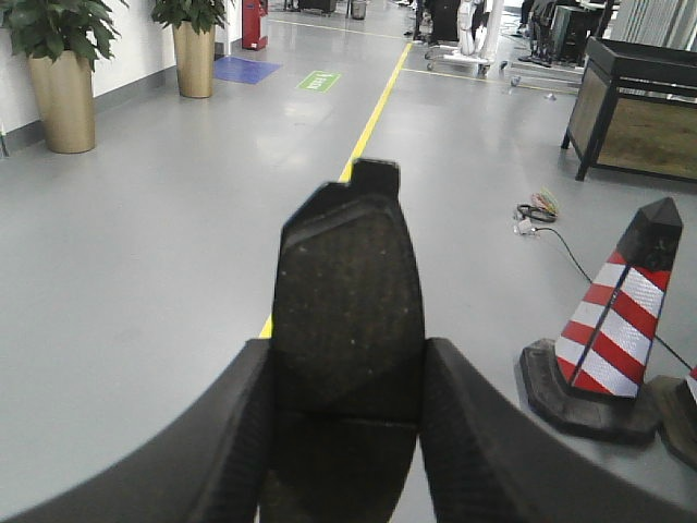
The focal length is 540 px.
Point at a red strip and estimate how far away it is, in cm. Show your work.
Location: (608, 351)
Opposite edges: (595, 340), (643, 376)
Size in pixels = sqrt((643 - 595)**2 + (376 - 340)**2) = 60 px
Actual size ~ 17.4 cm
Depth = focal length * actual size / size in pixels = 540 * 17.4 / 60 = 156.6 cm
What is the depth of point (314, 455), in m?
0.122
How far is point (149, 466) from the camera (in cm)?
7.4
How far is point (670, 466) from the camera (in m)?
1.476
